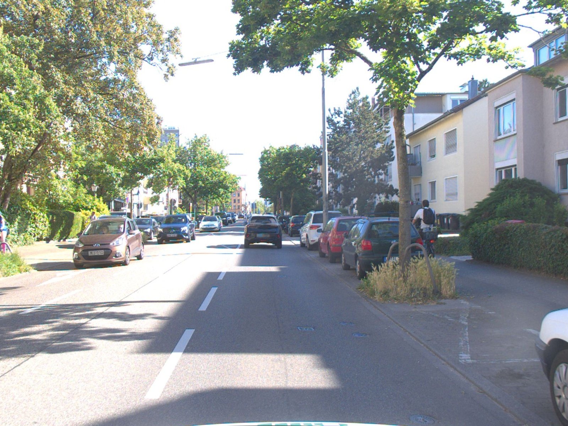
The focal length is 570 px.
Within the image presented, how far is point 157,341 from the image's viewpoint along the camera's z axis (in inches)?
282

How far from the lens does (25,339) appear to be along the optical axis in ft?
23.8

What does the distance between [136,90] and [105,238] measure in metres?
11.4

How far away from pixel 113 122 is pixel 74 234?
9948 millimetres

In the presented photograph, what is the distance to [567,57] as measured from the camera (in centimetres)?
884

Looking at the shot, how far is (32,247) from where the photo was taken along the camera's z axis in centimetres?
2812

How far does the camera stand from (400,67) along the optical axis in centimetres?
1033

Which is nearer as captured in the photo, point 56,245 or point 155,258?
point 155,258

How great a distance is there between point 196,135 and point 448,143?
39.6 m

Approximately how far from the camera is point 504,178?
2704cm

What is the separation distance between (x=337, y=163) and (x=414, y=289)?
119 feet

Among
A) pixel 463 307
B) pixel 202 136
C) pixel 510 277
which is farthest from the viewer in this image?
pixel 202 136

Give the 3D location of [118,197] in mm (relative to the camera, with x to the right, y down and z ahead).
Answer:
(-16992, -1543, 58374)

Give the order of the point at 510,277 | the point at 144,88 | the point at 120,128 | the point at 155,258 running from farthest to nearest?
the point at 120,128 → the point at 144,88 → the point at 155,258 → the point at 510,277

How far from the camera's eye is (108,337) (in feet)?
23.6

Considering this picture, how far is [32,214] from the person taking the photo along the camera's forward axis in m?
29.8

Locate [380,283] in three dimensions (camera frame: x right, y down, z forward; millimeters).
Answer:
(1862, 1303, 11099)

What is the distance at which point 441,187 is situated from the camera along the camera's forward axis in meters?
42.8

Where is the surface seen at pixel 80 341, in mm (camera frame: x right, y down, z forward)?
(-2482, 1497, 6962)

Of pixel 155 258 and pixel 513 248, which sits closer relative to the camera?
pixel 513 248

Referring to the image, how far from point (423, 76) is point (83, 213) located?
35.9 metres

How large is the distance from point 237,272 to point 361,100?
1393 inches
